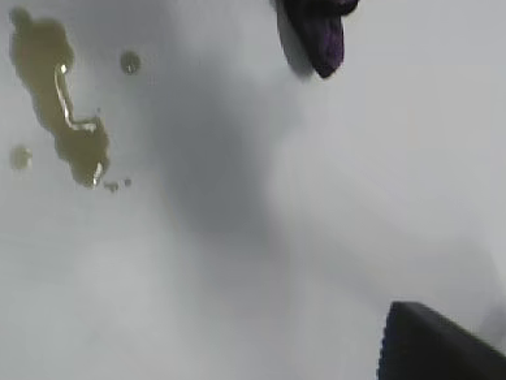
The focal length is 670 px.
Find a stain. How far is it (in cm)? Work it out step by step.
Pixel: (40, 48)
Endpoints: (23, 10), (94, 184)
Span in the image = √((94 − 23)² + (184 − 10)²) = 188 px
True span ≈ 8.4 cm
Depth = focal length × true span / span in the image = 670 × 8.4 / 188 = 29.9 cm
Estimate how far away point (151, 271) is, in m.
0.338
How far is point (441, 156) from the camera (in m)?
0.463
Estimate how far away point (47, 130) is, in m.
0.302
